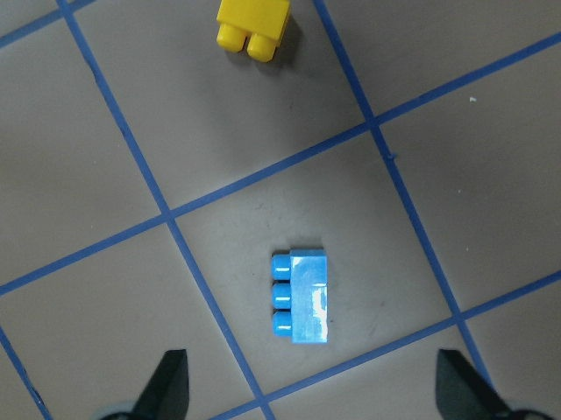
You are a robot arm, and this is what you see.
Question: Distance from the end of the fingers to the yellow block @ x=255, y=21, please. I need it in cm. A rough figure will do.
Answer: 33 cm

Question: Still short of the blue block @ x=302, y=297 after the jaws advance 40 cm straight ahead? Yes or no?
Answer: no

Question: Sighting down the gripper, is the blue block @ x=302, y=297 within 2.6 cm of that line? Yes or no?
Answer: no

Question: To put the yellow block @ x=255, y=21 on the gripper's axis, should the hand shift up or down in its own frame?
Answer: up

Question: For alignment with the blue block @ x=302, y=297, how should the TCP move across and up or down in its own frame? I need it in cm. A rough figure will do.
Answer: 1 cm to the right; 6 cm down

